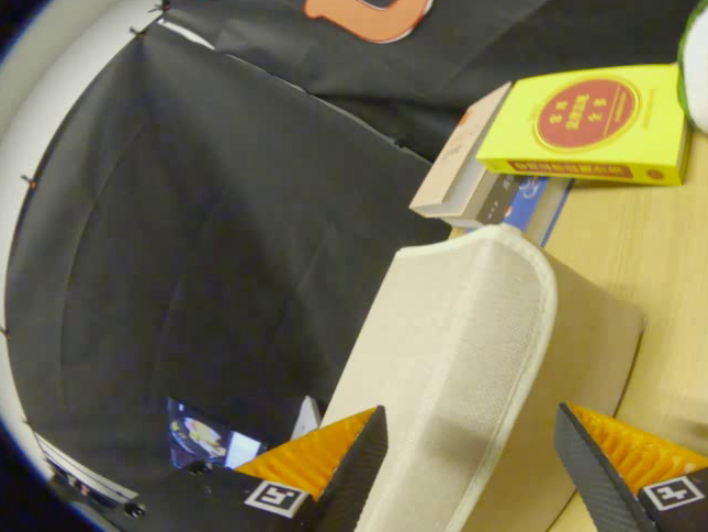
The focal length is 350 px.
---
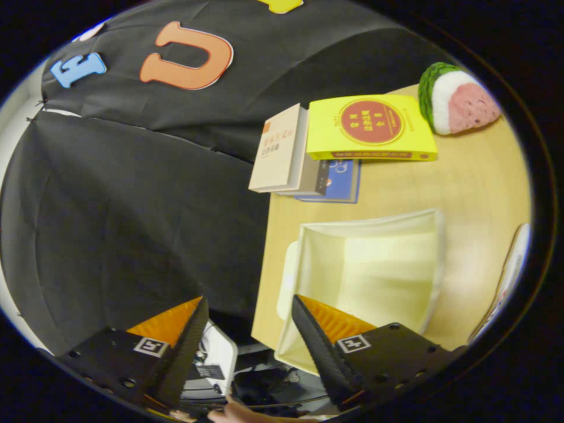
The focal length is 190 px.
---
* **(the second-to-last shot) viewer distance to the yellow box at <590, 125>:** 29.0 cm
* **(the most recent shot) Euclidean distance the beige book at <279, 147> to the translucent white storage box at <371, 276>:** 39.3 cm
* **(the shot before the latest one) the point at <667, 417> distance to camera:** 15.1 cm
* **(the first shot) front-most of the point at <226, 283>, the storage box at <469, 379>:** The storage box at <469, 379>
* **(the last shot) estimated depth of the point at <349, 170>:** 38.1 cm
